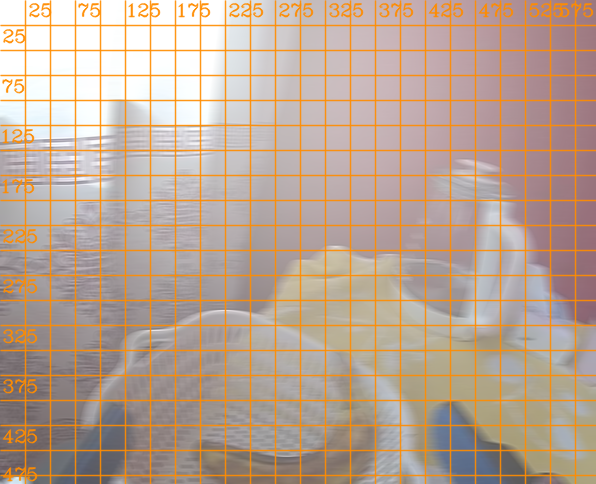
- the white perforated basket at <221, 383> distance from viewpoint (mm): 266
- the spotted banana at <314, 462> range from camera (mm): 201
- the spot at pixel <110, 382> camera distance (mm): 167
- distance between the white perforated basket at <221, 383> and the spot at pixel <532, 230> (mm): 837
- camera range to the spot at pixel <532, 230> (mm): 793
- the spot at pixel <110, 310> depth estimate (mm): 405
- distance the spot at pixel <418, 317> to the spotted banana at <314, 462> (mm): 281
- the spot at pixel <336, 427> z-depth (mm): 221
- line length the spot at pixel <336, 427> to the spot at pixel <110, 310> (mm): 315
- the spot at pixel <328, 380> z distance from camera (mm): 257
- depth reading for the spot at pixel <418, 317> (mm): 442
